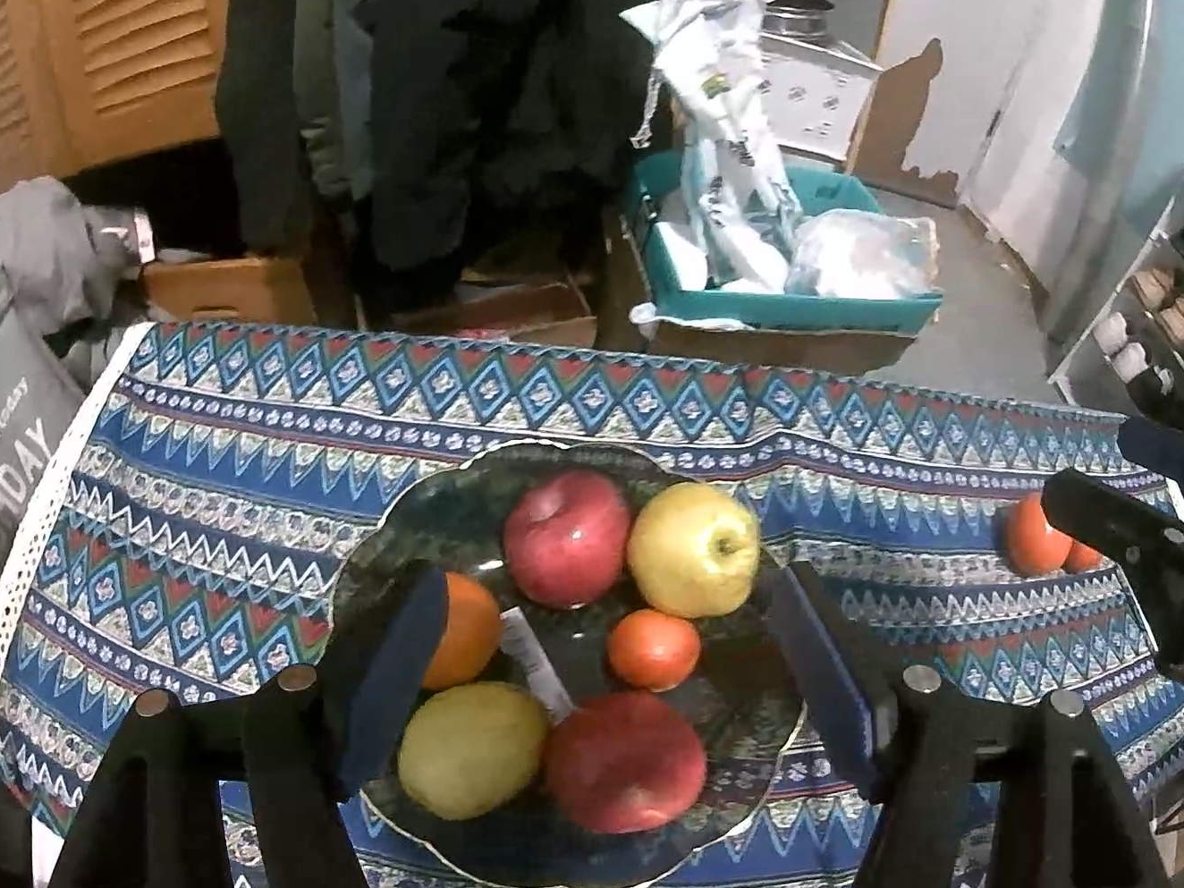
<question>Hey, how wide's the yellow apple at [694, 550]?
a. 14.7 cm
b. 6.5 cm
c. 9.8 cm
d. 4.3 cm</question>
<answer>b</answer>
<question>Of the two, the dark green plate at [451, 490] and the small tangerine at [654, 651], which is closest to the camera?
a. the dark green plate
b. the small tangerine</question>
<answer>b</answer>
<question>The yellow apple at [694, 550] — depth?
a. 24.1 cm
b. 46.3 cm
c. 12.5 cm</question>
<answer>a</answer>
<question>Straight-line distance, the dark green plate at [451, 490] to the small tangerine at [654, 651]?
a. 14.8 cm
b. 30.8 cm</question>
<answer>a</answer>
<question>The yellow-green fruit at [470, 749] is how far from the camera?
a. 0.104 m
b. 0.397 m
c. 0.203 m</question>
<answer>c</answer>
